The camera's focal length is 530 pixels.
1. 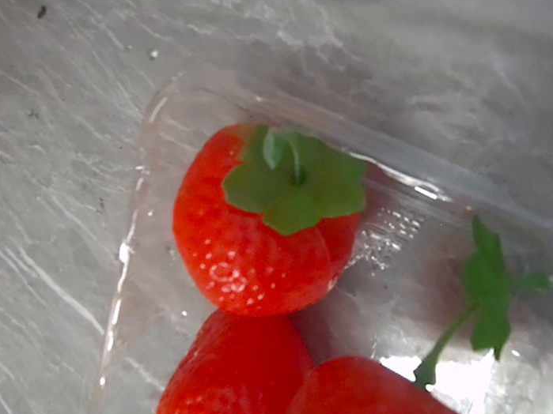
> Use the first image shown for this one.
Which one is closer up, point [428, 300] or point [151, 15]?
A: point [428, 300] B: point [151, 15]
A
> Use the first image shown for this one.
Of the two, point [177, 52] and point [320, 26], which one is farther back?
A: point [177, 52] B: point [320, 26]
A
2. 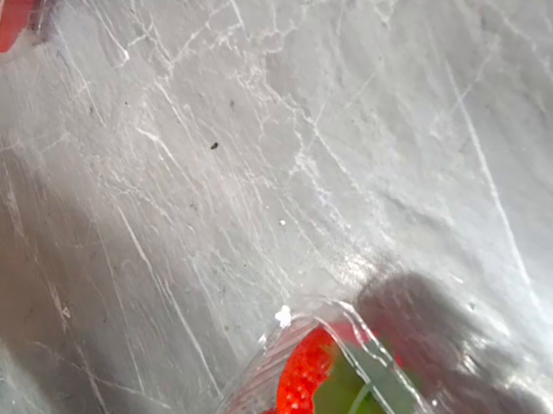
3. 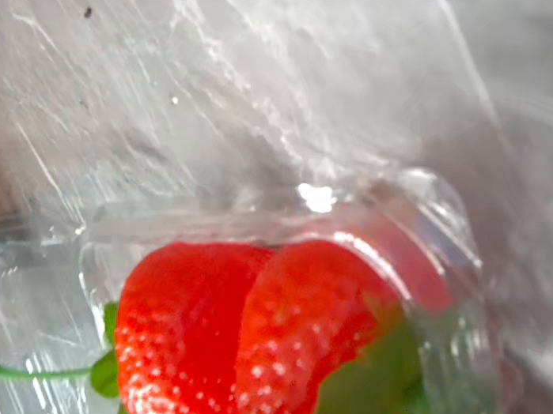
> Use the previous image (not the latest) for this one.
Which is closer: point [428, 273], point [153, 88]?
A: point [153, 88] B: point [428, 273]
B
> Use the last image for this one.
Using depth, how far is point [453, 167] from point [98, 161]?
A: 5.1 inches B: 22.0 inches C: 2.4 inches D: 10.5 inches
A
